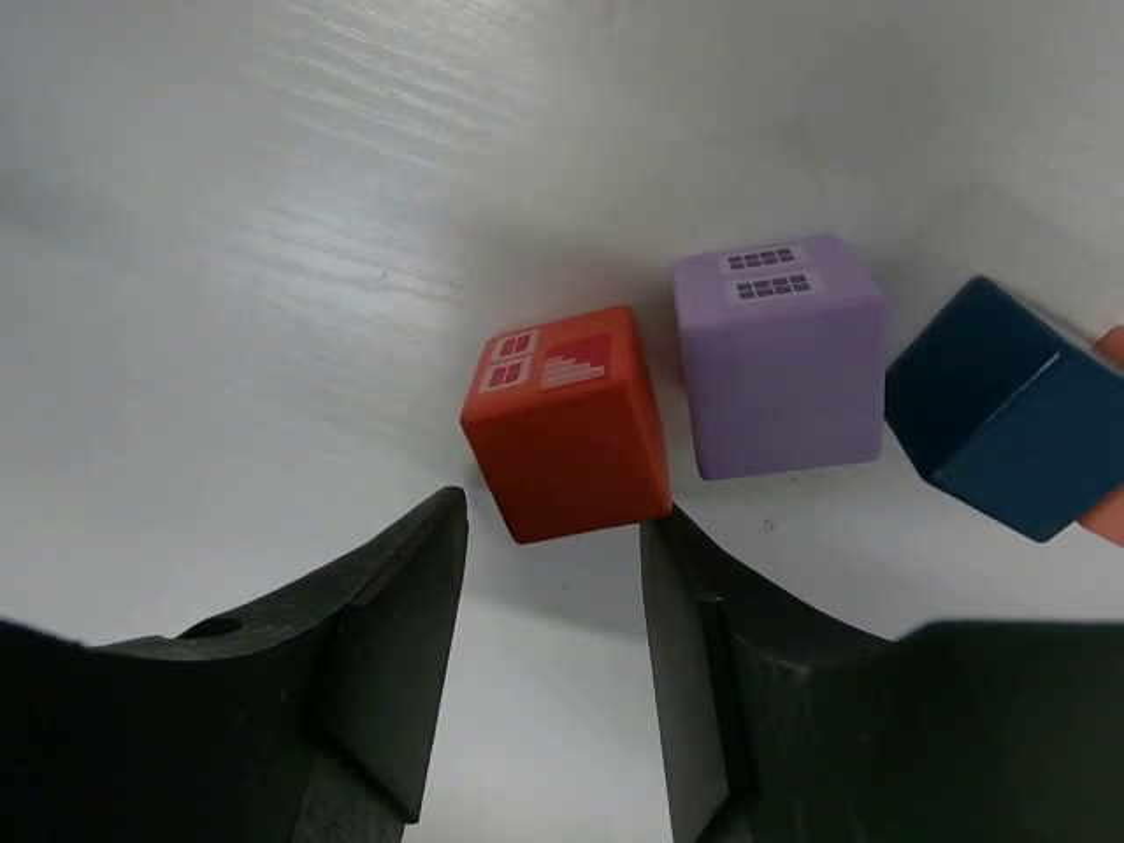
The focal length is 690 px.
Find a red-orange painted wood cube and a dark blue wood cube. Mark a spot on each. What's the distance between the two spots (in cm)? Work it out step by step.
Red-orange painted wood cube: at (562, 431), depth ≈ 11.0 cm
Dark blue wood cube: at (1001, 413), depth ≈ 10.8 cm
Difference in the image plane ≈ 6.9 cm
Depth difference = 11.0 - 10.8 = 0.2 cm
Total distance = √(difference in the image plane² + depth difference²) = √(6.9² + 0.2²) = 6.9 cm
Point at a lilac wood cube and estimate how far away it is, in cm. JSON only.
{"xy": [777, 360], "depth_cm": 10.5}
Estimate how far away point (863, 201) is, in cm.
11.9
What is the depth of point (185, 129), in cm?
11.8
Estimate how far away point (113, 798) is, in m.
0.043
